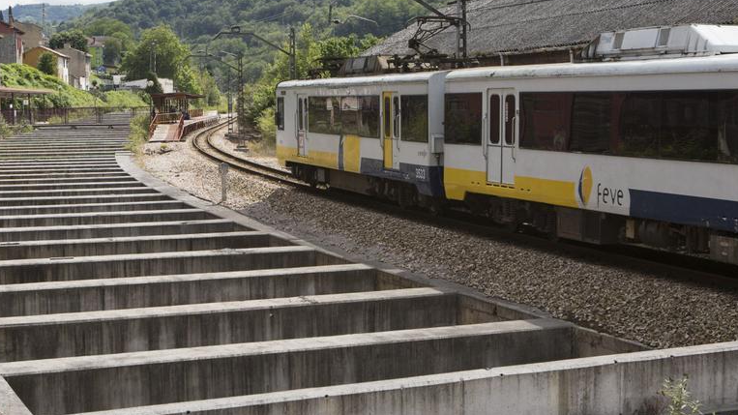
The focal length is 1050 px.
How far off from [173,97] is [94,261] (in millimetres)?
52342

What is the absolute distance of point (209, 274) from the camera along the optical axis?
14.9 meters

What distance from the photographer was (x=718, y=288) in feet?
42.3

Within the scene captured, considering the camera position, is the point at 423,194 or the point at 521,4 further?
the point at 521,4

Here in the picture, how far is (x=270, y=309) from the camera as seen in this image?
41.4ft

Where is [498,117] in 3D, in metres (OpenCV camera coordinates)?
(2.17, -1.51, 17.52)

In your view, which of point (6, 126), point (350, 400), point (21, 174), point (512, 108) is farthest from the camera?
point (6, 126)

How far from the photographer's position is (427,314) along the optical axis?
1344cm

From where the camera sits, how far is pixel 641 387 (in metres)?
8.45

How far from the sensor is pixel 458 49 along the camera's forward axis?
32.2 metres

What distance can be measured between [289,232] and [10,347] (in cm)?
865

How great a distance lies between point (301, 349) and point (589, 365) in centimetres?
323

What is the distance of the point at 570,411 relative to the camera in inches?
323

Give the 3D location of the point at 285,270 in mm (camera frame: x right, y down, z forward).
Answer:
(-1203, 908, 15227)

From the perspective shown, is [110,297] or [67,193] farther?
[67,193]

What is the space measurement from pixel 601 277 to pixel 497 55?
1976 centimetres

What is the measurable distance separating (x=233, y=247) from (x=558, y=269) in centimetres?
658

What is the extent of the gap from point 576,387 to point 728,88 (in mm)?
5906

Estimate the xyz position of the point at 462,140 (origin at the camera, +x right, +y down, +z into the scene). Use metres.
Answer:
(1.68, -1.20, 18.75)

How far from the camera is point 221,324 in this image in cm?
1239

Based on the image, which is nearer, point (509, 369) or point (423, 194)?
point (509, 369)

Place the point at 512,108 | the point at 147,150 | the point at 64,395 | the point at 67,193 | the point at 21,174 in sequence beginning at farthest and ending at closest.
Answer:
the point at 147,150, the point at 21,174, the point at 67,193, the point at 512,108, the point at 64,395

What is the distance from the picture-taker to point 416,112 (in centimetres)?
2015
